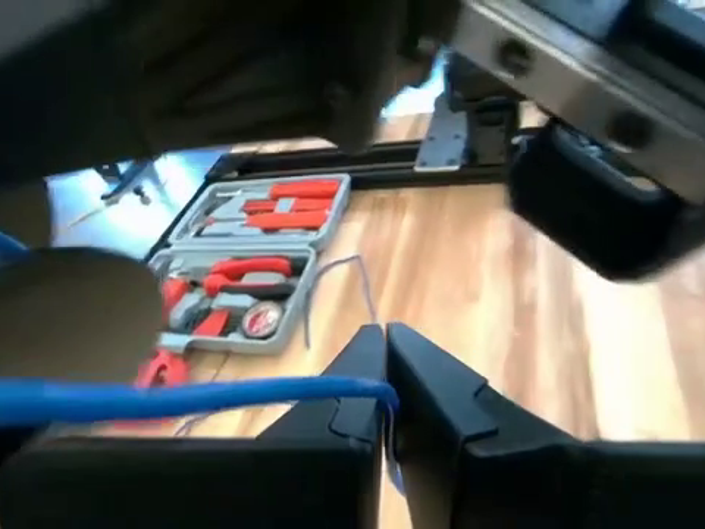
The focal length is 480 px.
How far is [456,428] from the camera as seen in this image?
0.06 metres

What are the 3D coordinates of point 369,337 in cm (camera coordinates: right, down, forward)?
(0.3, 1.5, 9.6)

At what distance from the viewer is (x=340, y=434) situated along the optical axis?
59 mm

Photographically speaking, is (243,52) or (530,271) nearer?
(243,52)

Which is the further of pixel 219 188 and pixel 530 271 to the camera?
pixel 219 188

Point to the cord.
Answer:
[353, 388]

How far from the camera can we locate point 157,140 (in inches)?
3.16

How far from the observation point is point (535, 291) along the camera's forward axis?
15.85 inches

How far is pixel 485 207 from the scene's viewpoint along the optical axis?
495 mm

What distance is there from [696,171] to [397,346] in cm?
5.9

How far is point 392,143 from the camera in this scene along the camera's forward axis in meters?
0.60

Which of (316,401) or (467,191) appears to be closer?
(316,401)

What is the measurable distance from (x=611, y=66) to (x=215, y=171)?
2.097 feet

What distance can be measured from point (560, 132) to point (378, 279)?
14.24 inches

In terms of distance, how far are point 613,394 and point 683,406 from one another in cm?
3.9

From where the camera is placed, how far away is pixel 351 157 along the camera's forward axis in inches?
24.15

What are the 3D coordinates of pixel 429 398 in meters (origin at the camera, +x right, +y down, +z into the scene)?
(0.011, 0.019, 0.069)

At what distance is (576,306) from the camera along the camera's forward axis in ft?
1.26
